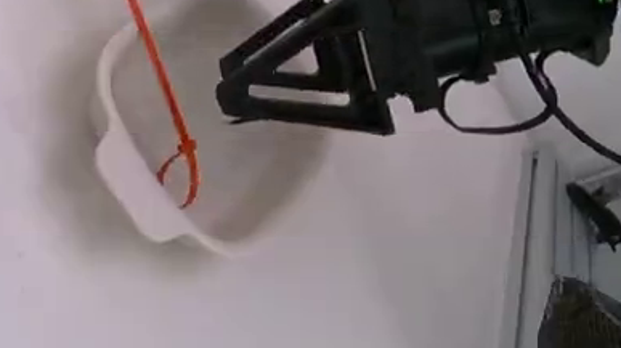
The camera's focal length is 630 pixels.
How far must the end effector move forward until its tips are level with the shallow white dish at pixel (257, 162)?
about 0.297 metres
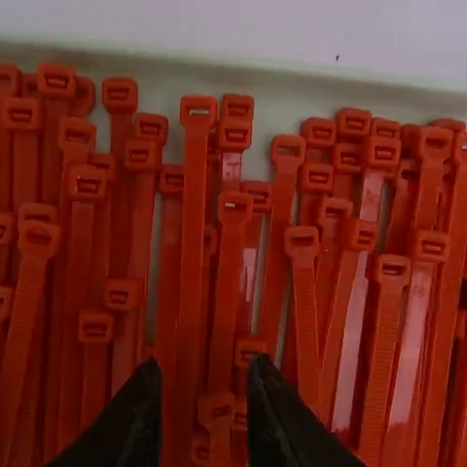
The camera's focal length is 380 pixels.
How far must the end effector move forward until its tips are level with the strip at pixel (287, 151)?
about 0.039 metres
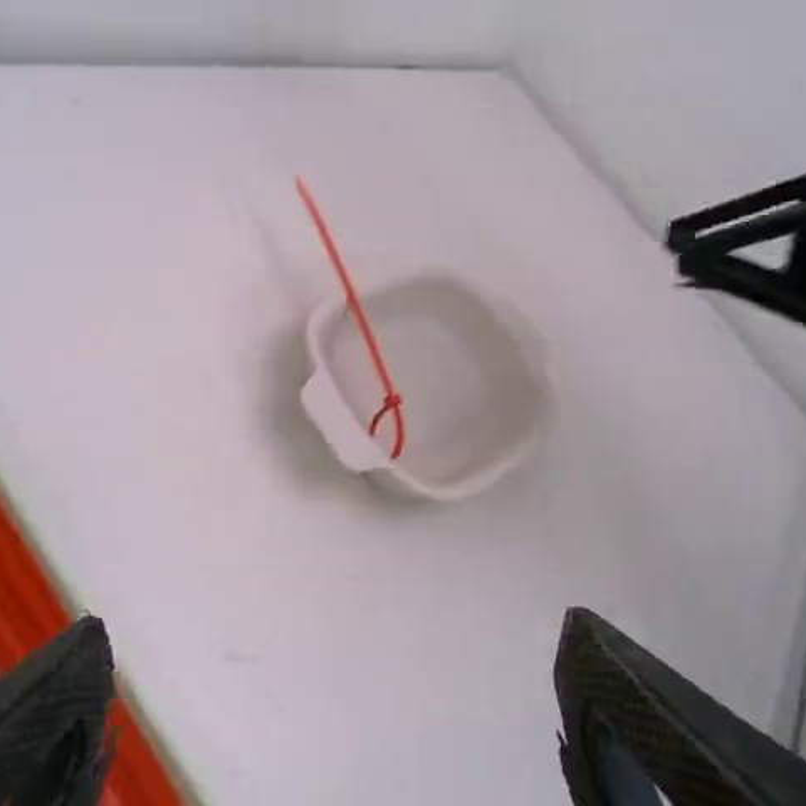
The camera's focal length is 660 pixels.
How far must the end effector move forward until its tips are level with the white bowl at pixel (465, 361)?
about 0.390 metres
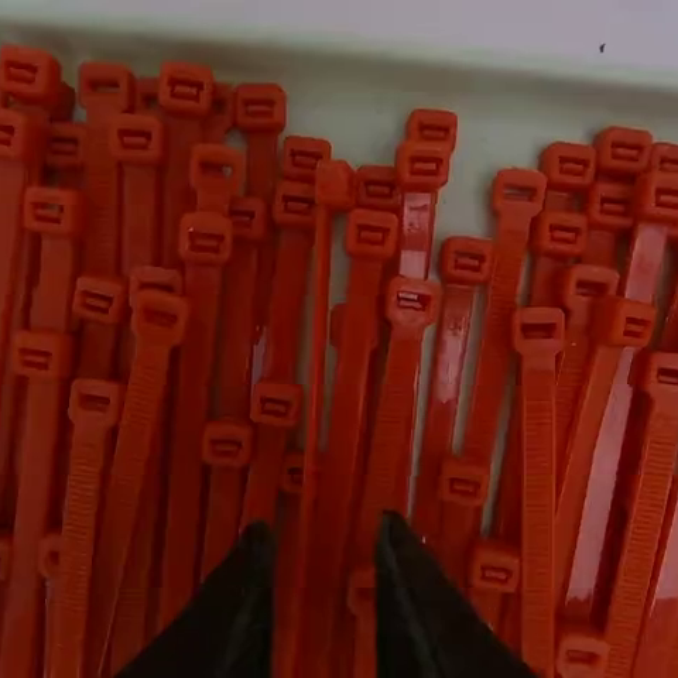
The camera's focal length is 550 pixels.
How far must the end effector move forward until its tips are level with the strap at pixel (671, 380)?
about 0.019 metres
